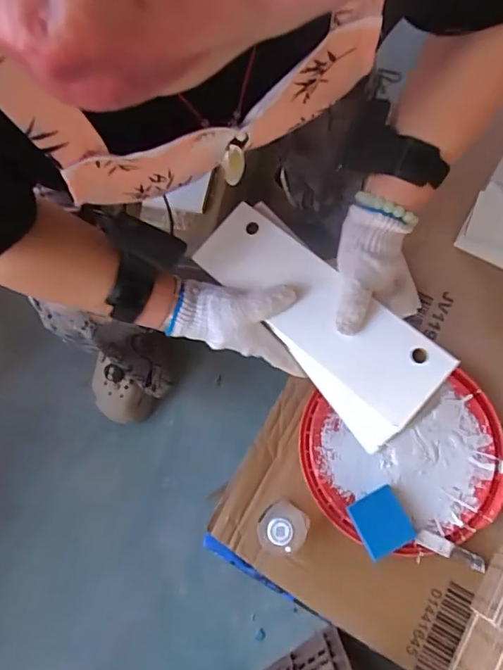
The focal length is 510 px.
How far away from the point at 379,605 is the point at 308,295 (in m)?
0.474

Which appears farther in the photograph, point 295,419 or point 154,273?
point 295,419

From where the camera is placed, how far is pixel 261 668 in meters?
0.815

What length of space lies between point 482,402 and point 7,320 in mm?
897

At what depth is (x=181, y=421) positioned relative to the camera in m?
0.954

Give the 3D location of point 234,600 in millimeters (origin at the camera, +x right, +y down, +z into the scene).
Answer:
(-28, 445, 857)

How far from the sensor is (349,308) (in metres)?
0.468

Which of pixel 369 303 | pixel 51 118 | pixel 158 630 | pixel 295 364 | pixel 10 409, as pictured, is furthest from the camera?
pixel 10 409

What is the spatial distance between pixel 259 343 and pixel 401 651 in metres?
0.487

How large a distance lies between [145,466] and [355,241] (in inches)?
24.70

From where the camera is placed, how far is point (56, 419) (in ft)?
3.106

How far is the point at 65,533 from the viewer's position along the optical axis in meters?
0.864

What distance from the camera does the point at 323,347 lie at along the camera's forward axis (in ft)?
1.610

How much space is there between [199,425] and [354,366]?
53.9 cm

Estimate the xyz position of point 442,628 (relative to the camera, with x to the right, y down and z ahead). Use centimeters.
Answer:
(26.0, 40.0, 69.7)

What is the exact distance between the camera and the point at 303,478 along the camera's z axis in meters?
0.757

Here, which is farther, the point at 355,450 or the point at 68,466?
the point at 68,466

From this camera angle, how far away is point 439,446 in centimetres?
75.6

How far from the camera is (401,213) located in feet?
1.511

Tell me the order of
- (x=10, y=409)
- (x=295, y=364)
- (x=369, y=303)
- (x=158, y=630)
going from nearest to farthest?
(x=369, y=303) → (x=295, y=364) → (x=158, y=630) → (x=10, y=409)

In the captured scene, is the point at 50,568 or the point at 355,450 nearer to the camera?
the point at 355,450

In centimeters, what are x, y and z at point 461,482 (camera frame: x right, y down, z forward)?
(30.3, 21.3, 74.0)

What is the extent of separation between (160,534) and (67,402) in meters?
0.295
